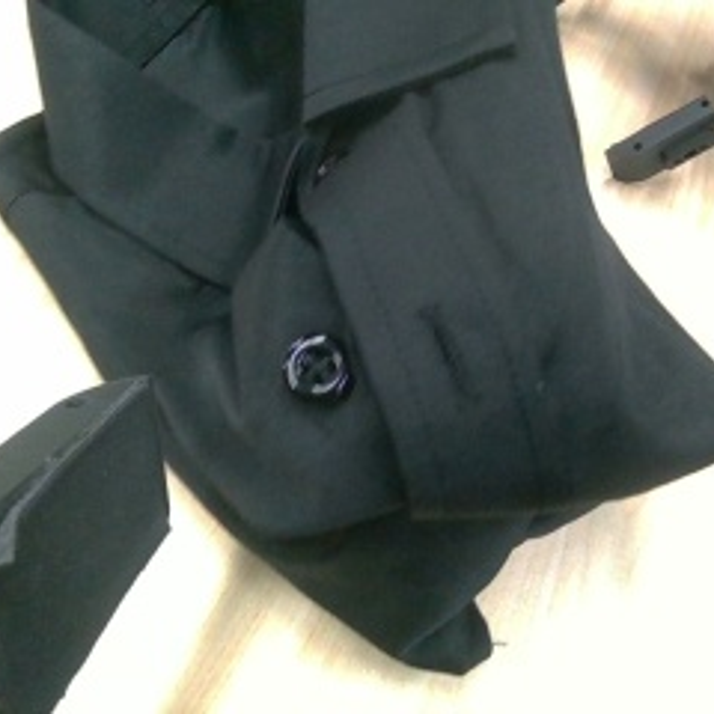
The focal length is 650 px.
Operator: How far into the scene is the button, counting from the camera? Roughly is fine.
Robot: Around 4 inches.
